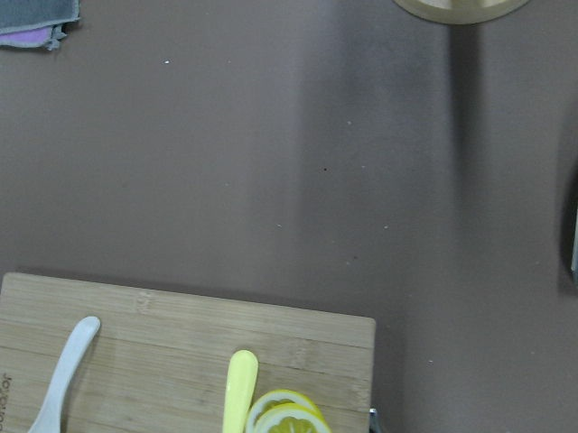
The spot at (564, 345) closer than 60 cm to the lens? True or false?

true

Measure the spot at (564, 345) to the spot at (127, 340), straight line. Answer in cm.

32.8 cm

The spot at (65, 378) is how far from the camera, in cm?

32.1 cm

depth from camera for the spot at (127, 340)
Answer in cm.

34.1 cm

Given 20 cm, is the spot at (11, 394) nearer the camera than that? True or false?

false

The spot at (260, 281) — depth, in cm?

33.9 cm

